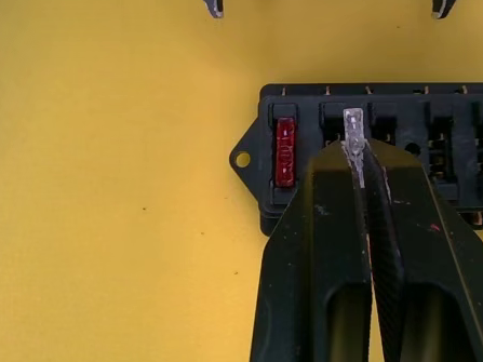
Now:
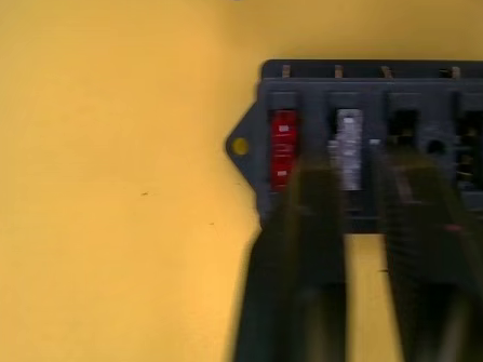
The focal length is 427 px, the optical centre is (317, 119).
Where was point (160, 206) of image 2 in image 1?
[165, 219]
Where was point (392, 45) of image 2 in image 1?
[368, 69]
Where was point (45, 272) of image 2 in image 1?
[60, 284]
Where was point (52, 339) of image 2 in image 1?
[66, 346]
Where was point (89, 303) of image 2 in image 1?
[100, 310]
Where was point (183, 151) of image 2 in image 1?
[185, 168]
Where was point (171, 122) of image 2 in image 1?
[174, 142]
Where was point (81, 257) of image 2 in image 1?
[93, 268]
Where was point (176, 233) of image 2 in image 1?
[180, 243]
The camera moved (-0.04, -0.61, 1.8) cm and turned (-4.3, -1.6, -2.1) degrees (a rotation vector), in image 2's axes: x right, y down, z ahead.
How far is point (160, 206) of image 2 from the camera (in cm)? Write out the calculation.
In image 1: (165, 219)
Lens distortion: small
With the camera's turn undone = (165, 219) rotated by (4.3, 1.6, 2.1) degrees = (177, 180)
Disparity in y = 180 − 206 = -26 px
Pixels from centre = 180 − 119 = 61 px
Depth = (focal length × move down − pixels from centre × move ahead) / disparity = (427 × (-0.61) − 61 × 1.8) / (-26) = (-260.47 − 109.8) / (-26) = -370.27 / (-26) = 14.2 cm
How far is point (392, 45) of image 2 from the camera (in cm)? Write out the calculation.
In image 1: (368, 69)
Lens distortion: small
With the camera's turn undone = (368, 69) rotated by (4.3, 1.6, 2.1) degrees = (383, 38)
Disparity in x = 383 − 392 = -9 px, too small to triangulate
Depth ≈ 14.3 cm
